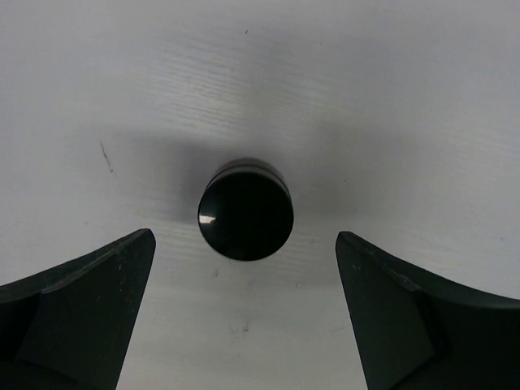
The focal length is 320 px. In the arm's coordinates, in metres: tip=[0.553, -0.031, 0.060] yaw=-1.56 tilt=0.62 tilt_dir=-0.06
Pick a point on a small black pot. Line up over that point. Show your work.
Small black pot: at (246, 215)
Where the gripper would land: (244, 236)
Gap right in the picture ≈ 0.001 m
Gap up in the picture ≈ 0.010 m
Picture right, in the arm's axes = (cos(yaw), sin(yaw)) = (cos(-1.56), sin(-1.56)) = (0.011, -1.000)
Picture up, in the arm's axes = (-sin(yaw), cos(yaw)) = (1.000, 0.011)
Move = gap right * picture right + gap up * picture up = 0.001 * (0.011, -1.000) + 0.010 * (1.000, 0.011) = (0.010, -0.001) m
New position = tip + move = (0.553, -0.031) + (0.010, -0.001) = (0.563, -0.032) m
Length of the move = sqrt(0.010^2 + (-0.001)^2) = 0.010 m
Lined up before moving (within 0.02 m)? 0.010 < 0.02, so yes
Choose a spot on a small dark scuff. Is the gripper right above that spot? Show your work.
Small dark scuff: at (103, 152)
Where the gripper would land: (244, 236)
Gap right in the picture ≈ -0.077 m
Gap up in the picture ≈ 0.036 m
Picture right, in the arm's axes = (cos(yaw), sin(yaw)) = (cos(-1.56), sin(-1.56)) = (0.011, -1.000)
Picture up, in the arm's axes = (-sin(yaw), cos(yaw)) = (1.000, 0.011)
Move = gap right * picture right + gap up * picture up = -0.077 * (0.011, -1.000) + 0.036 * (1.000, 0.011) = (0.035, 0.077) m
New position = tip + move = (0.553, -0.031) + (0.035, 0.077) = (0.588, 0.046) m
Length of the move = sqrt(0.035^2 + 0.077^2) = 0.085 m
Lined up (within 0.02 m)? 0.085 >= 0.02, so no
